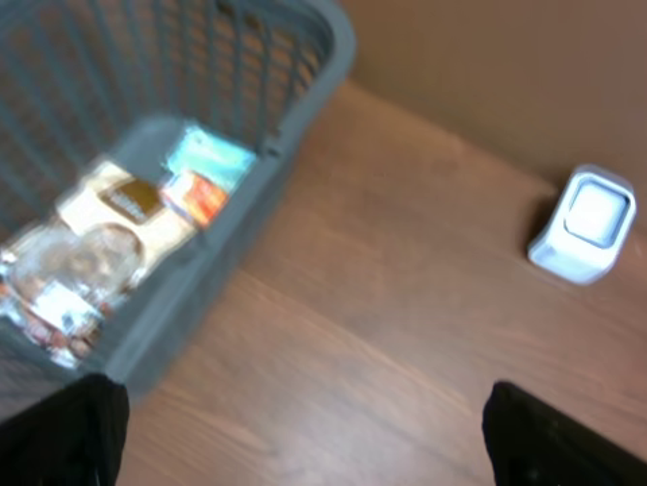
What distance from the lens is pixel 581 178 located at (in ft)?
1.991

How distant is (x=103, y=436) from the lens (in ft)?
0.287

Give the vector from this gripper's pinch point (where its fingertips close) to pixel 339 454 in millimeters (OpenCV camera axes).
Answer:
(23, 207, 404)

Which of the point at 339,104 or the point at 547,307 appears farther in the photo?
the point at 339,104

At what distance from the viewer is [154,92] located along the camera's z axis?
21.38 inches

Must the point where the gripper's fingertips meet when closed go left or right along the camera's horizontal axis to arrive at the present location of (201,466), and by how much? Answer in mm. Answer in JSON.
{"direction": "left", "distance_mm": 128}

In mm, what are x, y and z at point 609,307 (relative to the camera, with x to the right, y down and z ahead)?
(404, 90, 635)

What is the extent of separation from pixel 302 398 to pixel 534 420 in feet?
1.542

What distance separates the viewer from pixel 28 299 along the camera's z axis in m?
0.450

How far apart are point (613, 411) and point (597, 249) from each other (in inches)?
8.16

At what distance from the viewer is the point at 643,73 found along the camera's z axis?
53.1 centimetres

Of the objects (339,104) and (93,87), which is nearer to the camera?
(93,87)

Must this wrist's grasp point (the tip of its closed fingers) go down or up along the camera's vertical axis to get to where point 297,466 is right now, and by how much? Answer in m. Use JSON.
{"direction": "down", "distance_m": 0.216}

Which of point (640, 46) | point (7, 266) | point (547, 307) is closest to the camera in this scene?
point (7, 266)

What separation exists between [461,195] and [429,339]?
0.235 metres

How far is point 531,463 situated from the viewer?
0.263ft

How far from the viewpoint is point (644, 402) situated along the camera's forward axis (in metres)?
0.583

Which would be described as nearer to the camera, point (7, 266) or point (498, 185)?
point (7, 266)

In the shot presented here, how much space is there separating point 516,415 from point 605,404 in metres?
0.612

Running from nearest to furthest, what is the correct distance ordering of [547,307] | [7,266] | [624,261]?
[7,266]
[547,307]
[624,261]

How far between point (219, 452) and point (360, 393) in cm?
17.7

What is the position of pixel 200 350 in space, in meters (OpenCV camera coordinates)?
(-0.150, 0.130, 0.522)

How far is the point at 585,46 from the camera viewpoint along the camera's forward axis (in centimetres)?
53.9

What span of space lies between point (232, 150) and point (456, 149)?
1.186 ft

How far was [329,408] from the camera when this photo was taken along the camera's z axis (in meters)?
0.518

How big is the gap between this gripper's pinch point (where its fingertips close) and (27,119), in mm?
454

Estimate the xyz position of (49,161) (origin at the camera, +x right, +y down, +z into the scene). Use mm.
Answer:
(-300, -89, 461)
